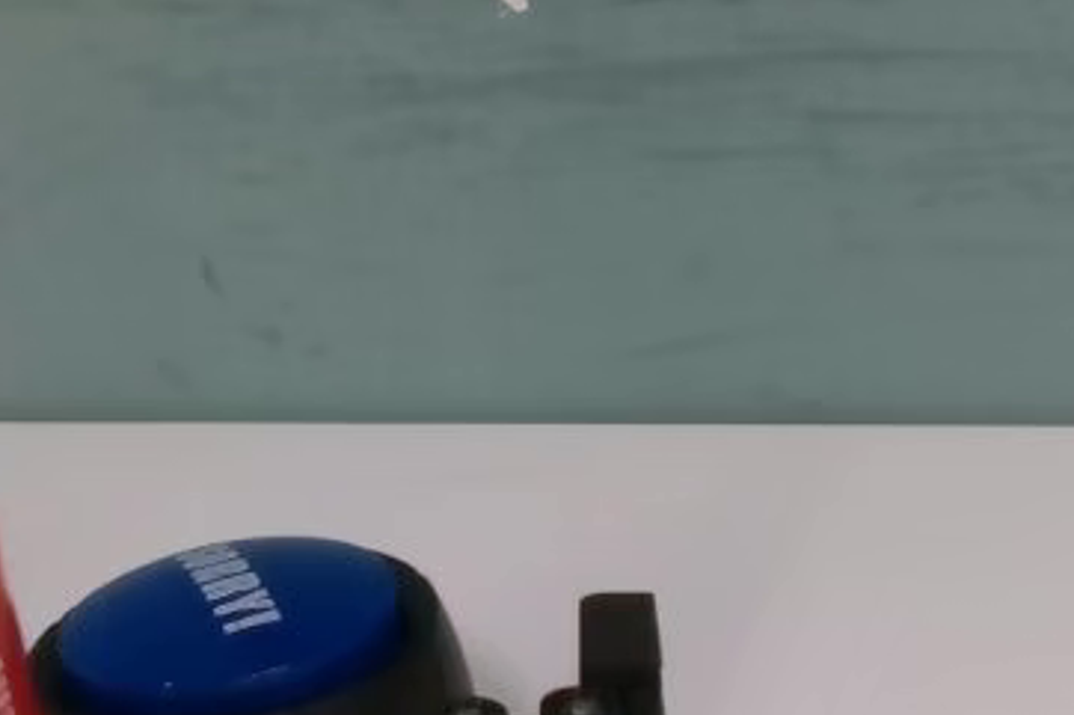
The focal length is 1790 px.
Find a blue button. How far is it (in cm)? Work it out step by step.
Location: (218, 633)
Edge pixels: (57, 656), (398, 608)
Size in pixels = sqrt((398 - 57)**2 + (656 - 608)**2) = 344 px
Actual size ~ 6.3 cm
Depth = focal length * actual size / size in pixels = 1790 * 6.3 / 344 = 32.8 cm
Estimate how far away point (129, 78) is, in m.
0.525
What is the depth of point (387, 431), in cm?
53.2
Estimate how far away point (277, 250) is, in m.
0.532
